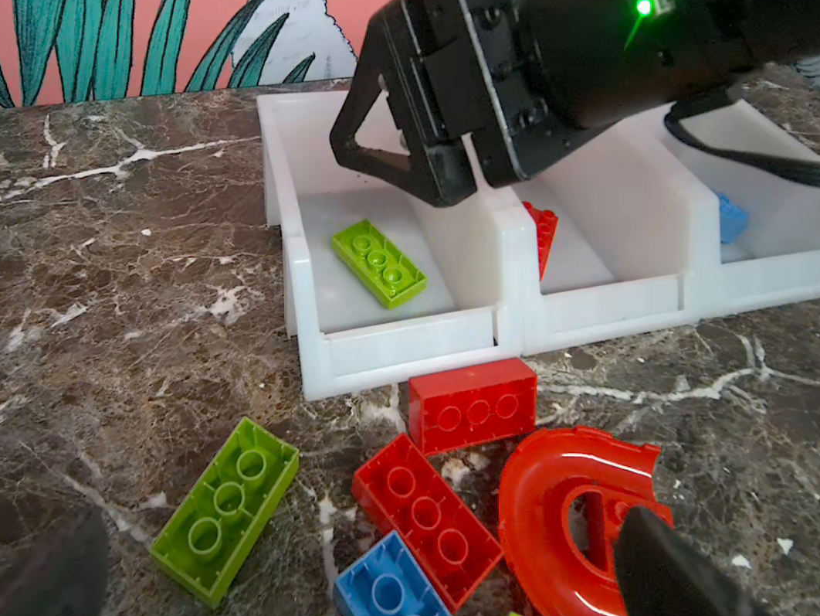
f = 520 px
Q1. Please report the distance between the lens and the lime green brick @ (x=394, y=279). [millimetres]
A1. 334 millimetres

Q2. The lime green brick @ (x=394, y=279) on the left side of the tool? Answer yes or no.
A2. no

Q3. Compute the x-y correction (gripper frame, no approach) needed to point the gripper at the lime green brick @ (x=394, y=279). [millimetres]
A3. right: 28 millimetres, then down: 84 millimetres

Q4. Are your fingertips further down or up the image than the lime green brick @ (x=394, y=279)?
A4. down

